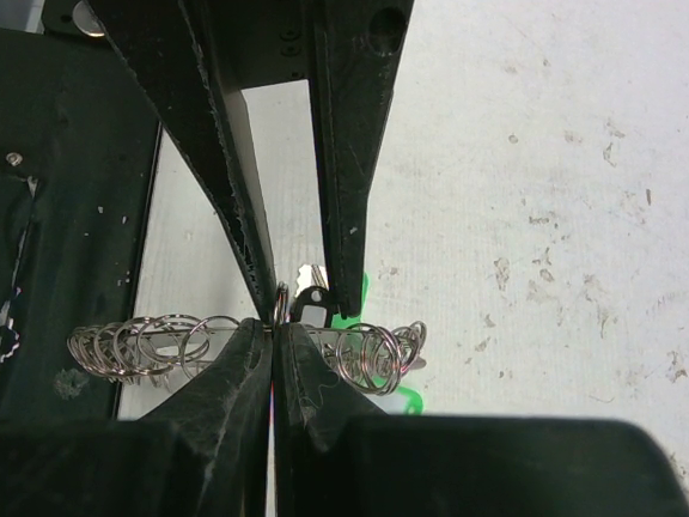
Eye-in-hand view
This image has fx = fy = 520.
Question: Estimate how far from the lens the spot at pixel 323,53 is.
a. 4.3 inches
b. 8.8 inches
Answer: a. 4.3 inches

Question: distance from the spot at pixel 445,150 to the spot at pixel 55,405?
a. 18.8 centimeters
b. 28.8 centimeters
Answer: b. 28.8 centimeters

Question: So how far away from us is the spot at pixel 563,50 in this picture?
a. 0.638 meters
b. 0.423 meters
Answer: b. 0.423 meters

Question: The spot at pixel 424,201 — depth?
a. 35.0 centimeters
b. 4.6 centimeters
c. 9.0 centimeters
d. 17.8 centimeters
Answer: a. 35.0 centimeters

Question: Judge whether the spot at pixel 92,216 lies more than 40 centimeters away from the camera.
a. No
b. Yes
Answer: a. No

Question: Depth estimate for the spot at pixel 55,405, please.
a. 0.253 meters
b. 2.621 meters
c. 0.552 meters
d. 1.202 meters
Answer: a. 0.253 meters

